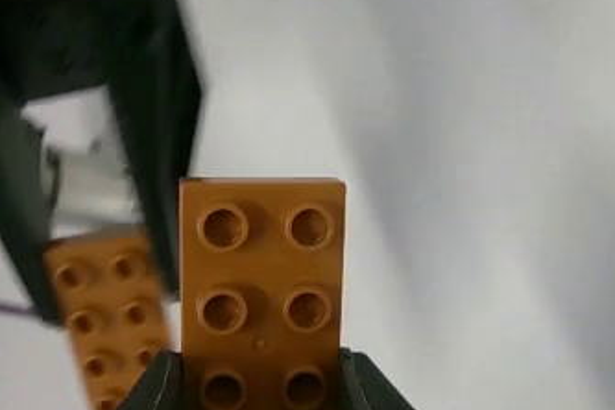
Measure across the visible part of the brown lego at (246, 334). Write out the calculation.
Actual size: about 3.0 cm
Endpoints: (181, 334), (338, 334)
Apparent size = 338 - 181 = 157 px
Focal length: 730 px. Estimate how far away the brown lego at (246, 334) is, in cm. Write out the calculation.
Distance from the camera = focal length * actual size / apparent size = 730 * 3.0 / 157 = 13.9 cm
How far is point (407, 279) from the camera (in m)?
0.376
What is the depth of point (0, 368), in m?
0.877
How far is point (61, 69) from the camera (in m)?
0.235
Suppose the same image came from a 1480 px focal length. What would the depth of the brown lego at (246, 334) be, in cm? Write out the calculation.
Distance from the camera = focal length * actual size / apparent size = 1480 * 3.0 / 157 = 28.3 cm
